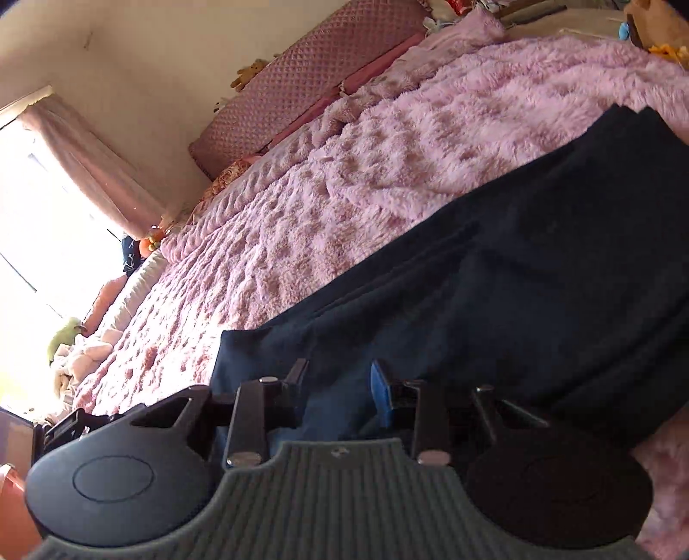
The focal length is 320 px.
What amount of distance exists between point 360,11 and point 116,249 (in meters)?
2.358

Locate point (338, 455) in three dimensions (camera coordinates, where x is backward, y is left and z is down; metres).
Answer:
(-0.061, 0.000, 0.034)

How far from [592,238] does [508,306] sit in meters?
0.066

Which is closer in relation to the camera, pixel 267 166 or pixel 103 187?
pixel 267 166

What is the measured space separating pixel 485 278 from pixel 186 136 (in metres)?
2.792

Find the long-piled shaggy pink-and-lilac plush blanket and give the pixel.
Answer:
(327,172)

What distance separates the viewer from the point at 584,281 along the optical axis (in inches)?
4.77

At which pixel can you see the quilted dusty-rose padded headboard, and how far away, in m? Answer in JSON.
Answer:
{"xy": [310, 73], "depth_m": 1.706}

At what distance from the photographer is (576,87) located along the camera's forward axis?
22.7 cm

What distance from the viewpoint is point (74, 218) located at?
72.82 inches

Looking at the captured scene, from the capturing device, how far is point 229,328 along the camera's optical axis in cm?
46.5

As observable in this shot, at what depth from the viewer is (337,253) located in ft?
1.206

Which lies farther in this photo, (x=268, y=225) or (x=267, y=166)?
(x=267, y=166)

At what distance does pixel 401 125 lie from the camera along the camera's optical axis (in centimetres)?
53.0

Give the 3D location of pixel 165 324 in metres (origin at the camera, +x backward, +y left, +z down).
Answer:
(-0.821, 0.492, 0.097)

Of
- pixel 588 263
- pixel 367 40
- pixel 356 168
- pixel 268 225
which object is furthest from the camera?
pixel 367 40

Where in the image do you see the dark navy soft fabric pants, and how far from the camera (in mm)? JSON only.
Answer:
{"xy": [517, 267], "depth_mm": 152}

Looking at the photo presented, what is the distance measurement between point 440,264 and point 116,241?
257.3 centimetres

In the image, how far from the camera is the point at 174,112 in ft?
7.143

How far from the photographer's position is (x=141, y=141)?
1846 millimetres
